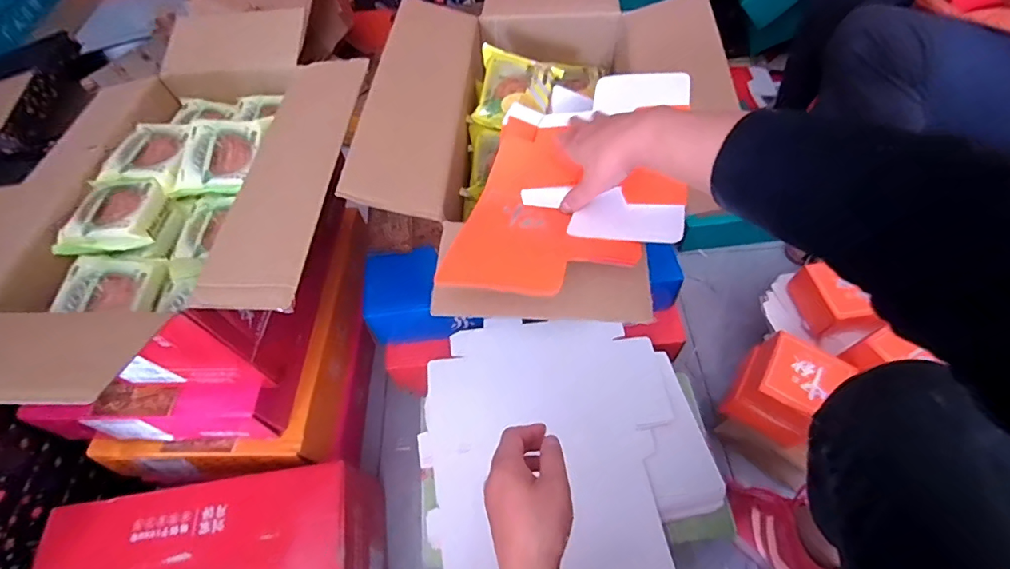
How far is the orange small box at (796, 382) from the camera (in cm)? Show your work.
Endpoints: (719, 408), (857, 371)
Real span ≈ 20.8 cm
Span in the image = √((857 - 719)² + (408 - 371)²) = 143 px
Focal length ≈ 470 px
Depth = focal length · real span / span in the image = 470 · 20.8 / 143 = 68.4 cm
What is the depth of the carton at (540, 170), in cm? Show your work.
Endpoints: (455, 237), (682, 237)
Real span ≈ 23.8 cm
Span in the image = 682 - 455 = 227 px
Depth = focal length · real span / span in the image = 470 · 23.8 / 227 = 49.3 cm
